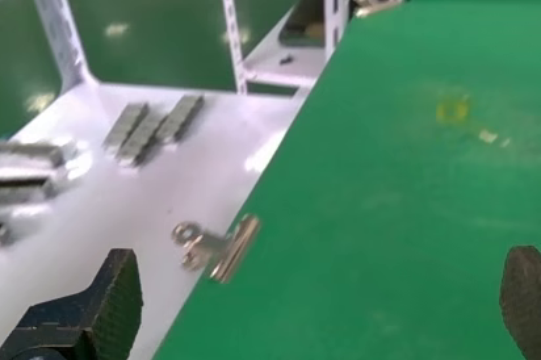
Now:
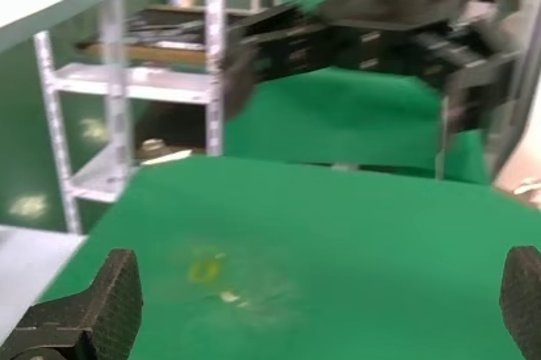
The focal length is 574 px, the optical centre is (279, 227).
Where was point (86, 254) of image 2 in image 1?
[320, 99]
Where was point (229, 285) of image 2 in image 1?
[483, 125]
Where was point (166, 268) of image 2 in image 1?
[408, 110]
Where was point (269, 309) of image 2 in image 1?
[537, 148]
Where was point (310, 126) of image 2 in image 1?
out of view
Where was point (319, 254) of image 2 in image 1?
out of view
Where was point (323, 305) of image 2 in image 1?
out of view
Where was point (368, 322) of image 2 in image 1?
out of view
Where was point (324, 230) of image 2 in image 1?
out of view
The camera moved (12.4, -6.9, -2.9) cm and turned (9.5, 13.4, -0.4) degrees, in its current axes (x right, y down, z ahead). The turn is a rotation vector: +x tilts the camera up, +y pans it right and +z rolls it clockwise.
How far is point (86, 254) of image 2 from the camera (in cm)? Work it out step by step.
In image 1: (320, 99)
Lens distortion: small
Without the rotation = (320, 99) rotated by (-9.5, -13.4, 0.4) degrees = (186, 196)
Shift in x = 186 − 86 = 100 px
Pixels from centre = 186 − 279 = -93 px
Depth = (focal length × move right − pixels from centre × move ahead) / shift = (574 × 12.4 − (-93) × (-2.9)) / 100 = (7117.6 − 269.7) / 100 = 6847.9 / 100 = 68.5 cm
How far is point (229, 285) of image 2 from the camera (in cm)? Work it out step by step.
In image 1: (483, 125)
Lens distortion: small
Without the rotation = (483, 125) rotated by (-9.5, -13.4, 0.4) degrees = (339, 225)
Shift in x = 339 − 229 = 110 px
Pixels from centre = 339 − 279 = 60 px
Depth = (focal length × move right − pixels from centre × move ahead) / shift = (574 × 12.4 − 60 × (-2.9)) / 110 = (7117.6 − (-174)) / 110 = 7291.6 / 110 = 66.3 cm
